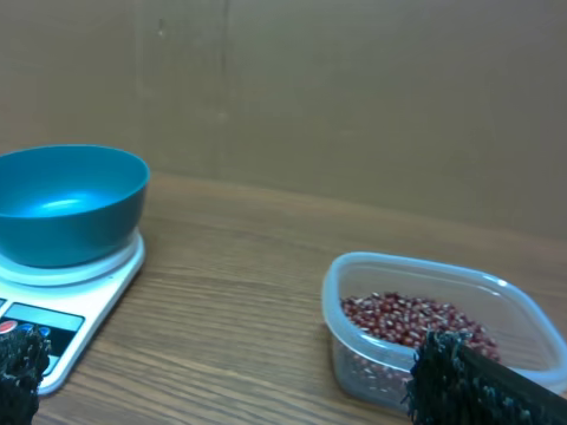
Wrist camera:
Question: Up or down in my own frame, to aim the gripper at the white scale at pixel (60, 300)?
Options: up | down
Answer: down

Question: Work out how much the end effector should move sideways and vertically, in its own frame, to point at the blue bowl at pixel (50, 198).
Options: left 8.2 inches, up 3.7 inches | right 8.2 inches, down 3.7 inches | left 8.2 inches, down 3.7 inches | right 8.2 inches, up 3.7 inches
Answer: left 8.2 inches, down 3.7 inches

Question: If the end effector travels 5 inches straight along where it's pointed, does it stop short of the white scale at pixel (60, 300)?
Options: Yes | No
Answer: Yes

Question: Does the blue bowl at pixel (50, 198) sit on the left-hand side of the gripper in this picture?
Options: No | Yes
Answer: Yes

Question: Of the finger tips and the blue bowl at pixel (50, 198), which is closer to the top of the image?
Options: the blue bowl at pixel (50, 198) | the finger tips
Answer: the blue bowl at pixel (50, 198)

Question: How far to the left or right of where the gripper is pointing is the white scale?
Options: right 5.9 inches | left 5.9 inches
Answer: left 5.9 inches

